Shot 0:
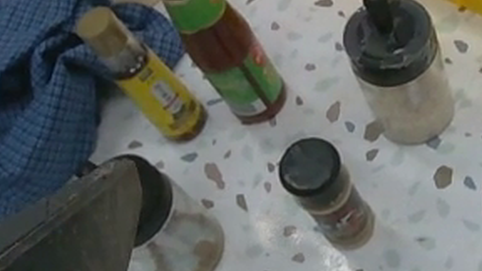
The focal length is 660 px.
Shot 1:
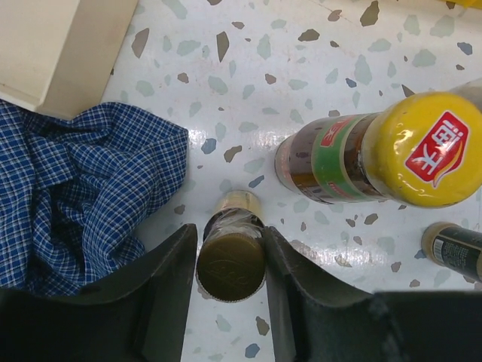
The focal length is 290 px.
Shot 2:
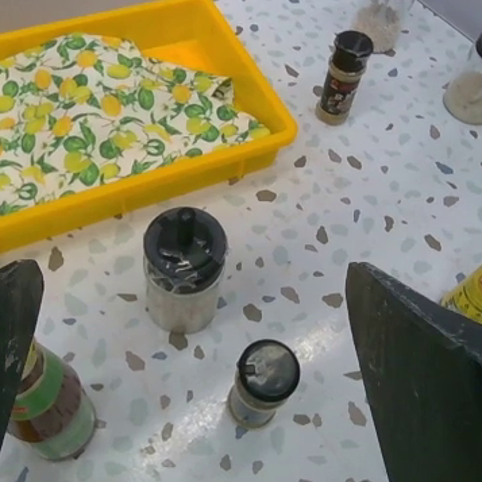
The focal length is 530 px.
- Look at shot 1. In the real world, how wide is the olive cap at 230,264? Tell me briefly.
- I'd estimate 2.7 centimetres.
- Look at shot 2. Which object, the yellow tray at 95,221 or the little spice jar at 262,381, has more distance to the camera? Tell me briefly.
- The yellow tray is further away.
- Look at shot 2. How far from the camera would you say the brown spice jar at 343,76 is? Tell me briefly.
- Approximately 55.7 centimetres.
